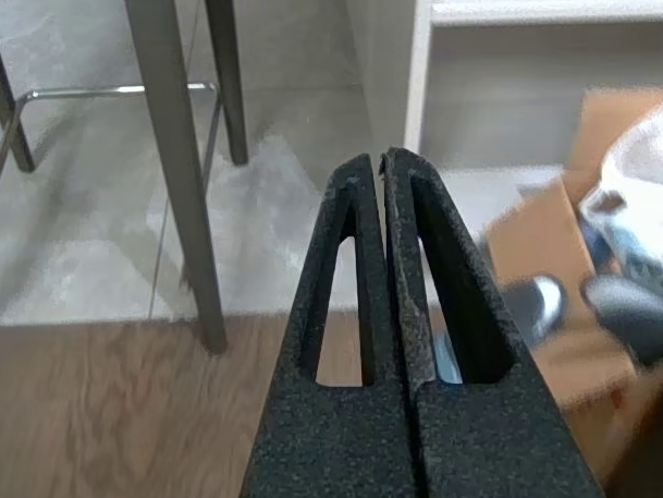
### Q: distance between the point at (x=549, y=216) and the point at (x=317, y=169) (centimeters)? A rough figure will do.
50

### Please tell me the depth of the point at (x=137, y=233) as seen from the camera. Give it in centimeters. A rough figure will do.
113

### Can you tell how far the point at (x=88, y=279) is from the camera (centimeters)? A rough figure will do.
106

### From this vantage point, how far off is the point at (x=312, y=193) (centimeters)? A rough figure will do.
120

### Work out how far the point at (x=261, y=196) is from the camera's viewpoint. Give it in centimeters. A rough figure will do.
120

